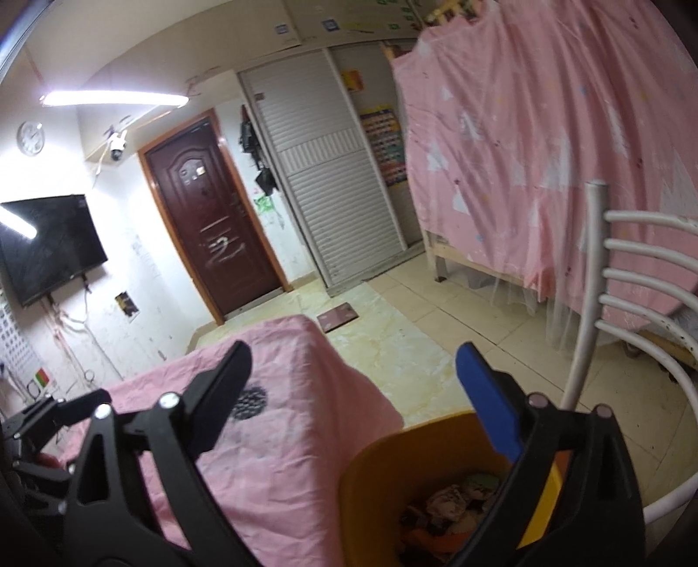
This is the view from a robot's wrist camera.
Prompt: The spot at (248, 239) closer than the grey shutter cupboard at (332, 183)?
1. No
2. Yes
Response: 1

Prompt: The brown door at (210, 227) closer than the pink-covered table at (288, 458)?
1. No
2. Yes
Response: 1

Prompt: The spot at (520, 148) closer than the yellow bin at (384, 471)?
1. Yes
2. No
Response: 2

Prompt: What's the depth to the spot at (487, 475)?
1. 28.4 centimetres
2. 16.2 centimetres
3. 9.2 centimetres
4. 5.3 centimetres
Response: 1

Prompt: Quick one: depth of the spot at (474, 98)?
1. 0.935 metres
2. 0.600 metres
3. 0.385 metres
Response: 1

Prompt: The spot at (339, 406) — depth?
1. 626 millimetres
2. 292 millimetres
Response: 2

